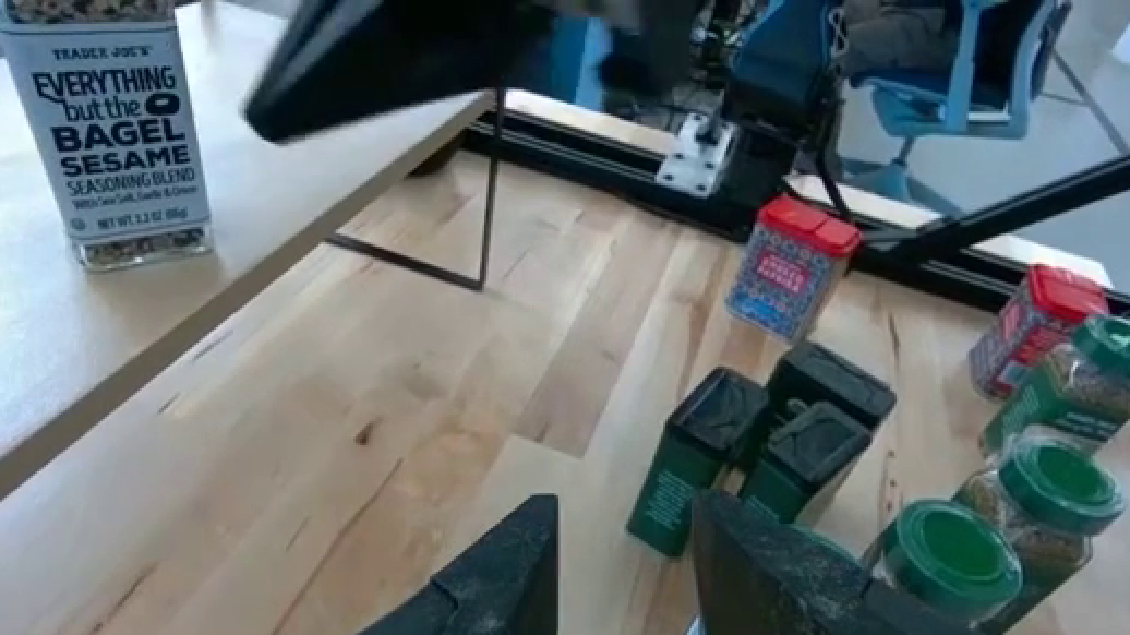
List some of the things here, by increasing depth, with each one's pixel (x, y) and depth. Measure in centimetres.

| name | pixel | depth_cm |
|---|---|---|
| green-lidded spice jar | [945, 555] | 25.1 |
| green-lidded spice jar | [803, 461] | 31.0 |
| green-lidded spice jar | [696, 441] | 31.1 |
| green-lidded spice jar | [810, 374] | 35.5 |
| red-lidded spice container | [1050, 304] | 46.3 |

